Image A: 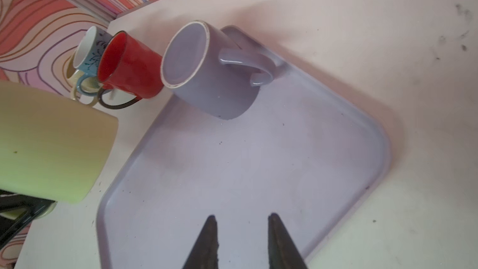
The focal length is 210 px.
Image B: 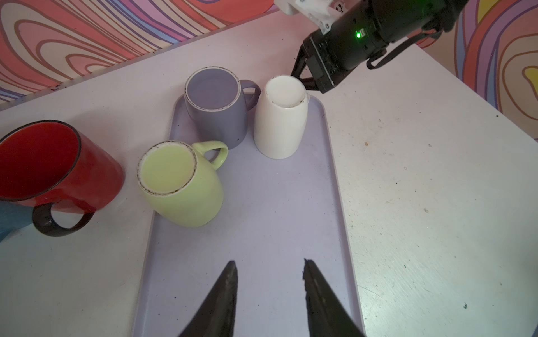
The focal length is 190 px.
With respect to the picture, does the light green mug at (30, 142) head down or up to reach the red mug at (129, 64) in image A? up
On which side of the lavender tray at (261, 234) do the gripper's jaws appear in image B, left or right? right
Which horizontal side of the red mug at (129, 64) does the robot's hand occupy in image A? right
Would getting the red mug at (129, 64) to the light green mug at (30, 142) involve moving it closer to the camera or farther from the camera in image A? closer
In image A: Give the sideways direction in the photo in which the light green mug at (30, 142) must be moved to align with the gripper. right
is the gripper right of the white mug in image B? No
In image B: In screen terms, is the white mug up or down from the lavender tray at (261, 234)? up
